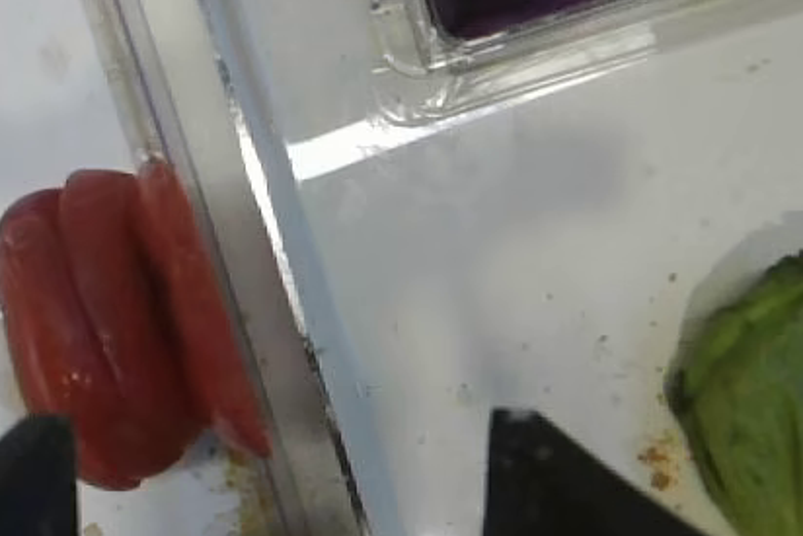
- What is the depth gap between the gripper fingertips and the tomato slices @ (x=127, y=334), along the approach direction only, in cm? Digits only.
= 10.8
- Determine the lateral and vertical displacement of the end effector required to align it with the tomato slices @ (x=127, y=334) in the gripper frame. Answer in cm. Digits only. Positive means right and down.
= (-3.6, 3.2)
